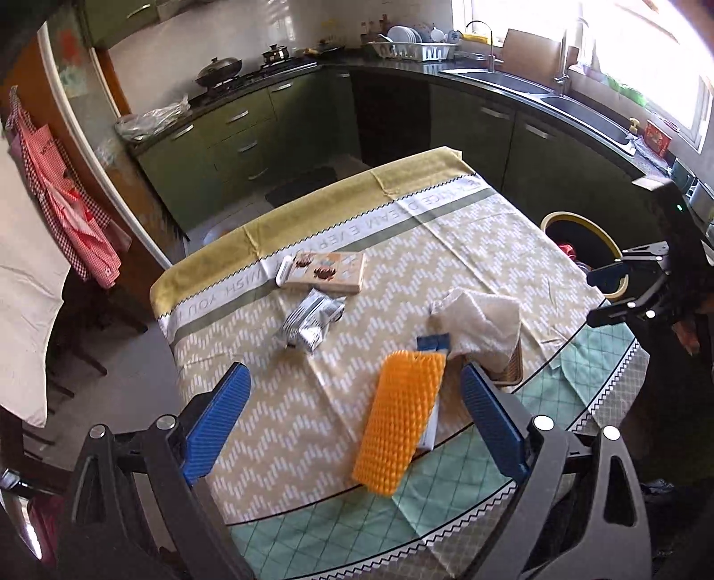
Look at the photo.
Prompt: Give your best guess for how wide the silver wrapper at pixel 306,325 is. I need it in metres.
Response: Approximately 0.044 metres.

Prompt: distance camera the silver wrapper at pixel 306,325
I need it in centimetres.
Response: Approximately 30.3 centimetres.

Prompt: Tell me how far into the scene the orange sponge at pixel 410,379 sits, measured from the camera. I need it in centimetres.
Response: About 23.3 centimetres from the camera.

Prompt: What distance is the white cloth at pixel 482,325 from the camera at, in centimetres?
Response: Around 25.8 centimetres.

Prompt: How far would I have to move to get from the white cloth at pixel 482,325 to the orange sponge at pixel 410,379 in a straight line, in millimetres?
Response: Around 95 millimetres.

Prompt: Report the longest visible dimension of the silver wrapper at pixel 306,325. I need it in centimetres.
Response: I make the silver wrapper at pixel 306,325 about 7.6 centimetres.

